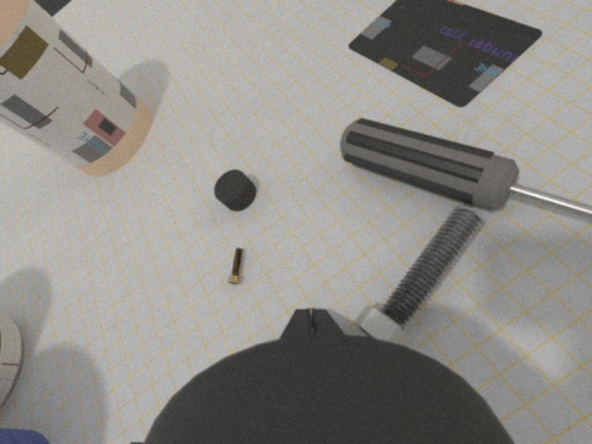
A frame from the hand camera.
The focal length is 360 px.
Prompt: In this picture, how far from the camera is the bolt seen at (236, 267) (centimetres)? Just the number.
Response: 17.8

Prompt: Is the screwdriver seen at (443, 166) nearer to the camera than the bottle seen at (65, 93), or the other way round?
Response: screwdriver

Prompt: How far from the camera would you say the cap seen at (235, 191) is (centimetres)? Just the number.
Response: 18.9

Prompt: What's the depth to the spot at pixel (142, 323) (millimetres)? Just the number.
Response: 191

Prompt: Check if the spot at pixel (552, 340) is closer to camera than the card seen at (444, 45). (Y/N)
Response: Y.

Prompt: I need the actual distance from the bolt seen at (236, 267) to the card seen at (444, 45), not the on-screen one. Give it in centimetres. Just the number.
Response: 15.9

